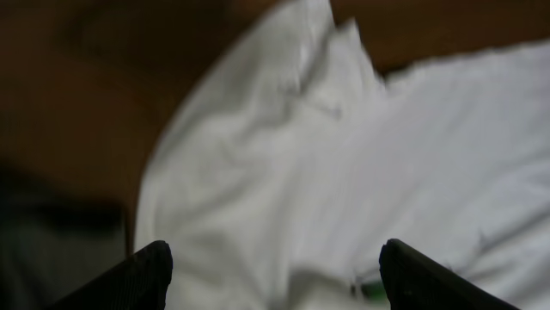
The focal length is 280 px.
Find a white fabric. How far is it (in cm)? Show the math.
Position in the image: (318, 160)
Edges: (342, 27), (342, 283)
Apparent size = 283 - 27 = 256 px
True size: about 24.4 cm
Depth = focal length * true size / apparent size = 280 * 24.4 / 256 = 26.7 cm
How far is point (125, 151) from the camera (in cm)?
22.4
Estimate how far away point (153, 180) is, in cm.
22.8
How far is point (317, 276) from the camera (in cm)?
25.6
